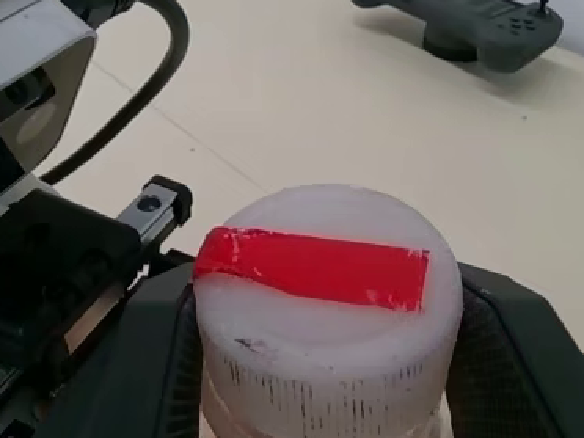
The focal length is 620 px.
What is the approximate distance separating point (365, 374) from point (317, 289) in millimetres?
14

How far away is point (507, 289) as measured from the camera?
8.2 cm

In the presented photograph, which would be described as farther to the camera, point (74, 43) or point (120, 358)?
point (74, 43)

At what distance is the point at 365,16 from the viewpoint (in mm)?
686

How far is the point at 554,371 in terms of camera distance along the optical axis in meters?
0.07

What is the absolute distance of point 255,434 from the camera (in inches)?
3.45

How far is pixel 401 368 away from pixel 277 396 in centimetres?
1.6

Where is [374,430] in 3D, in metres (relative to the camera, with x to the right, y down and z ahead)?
(0.011, 0.028, 0.082)

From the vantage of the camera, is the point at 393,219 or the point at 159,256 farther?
the point at 159,256

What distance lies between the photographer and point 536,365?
0.07 meters

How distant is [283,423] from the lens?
0.270 ft

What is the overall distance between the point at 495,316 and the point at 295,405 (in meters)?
0.03

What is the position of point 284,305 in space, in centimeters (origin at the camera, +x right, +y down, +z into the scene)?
(-0.1, 1.2, 8.4)

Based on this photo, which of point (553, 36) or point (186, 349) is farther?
point (553, 36)

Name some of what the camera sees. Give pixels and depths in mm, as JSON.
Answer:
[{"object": "white cap", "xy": [313, 310], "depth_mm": 83}]

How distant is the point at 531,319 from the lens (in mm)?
76

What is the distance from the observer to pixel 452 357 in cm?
9.1

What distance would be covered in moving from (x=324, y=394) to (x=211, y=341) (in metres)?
0.02
